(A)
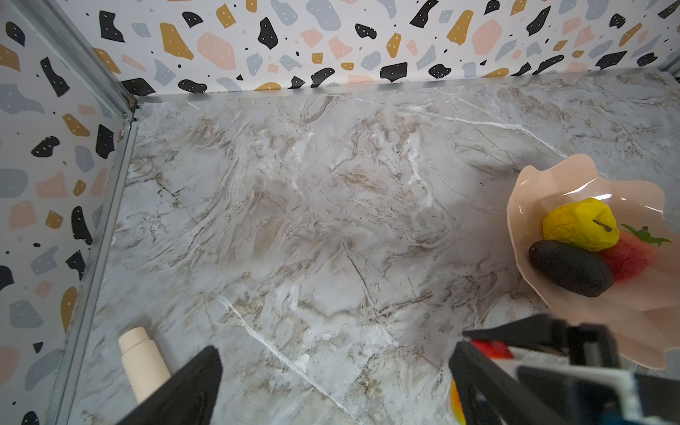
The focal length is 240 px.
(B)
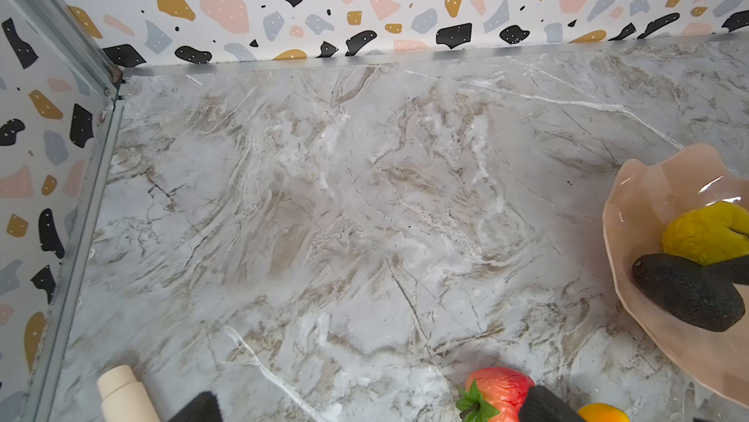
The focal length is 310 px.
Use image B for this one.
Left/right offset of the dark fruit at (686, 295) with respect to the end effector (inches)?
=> 12.0 in right.
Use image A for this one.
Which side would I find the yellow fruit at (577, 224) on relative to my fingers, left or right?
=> Right.
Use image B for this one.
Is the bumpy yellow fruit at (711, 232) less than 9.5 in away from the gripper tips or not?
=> No.
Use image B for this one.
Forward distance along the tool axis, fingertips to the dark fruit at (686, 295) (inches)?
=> ~6.8 in.
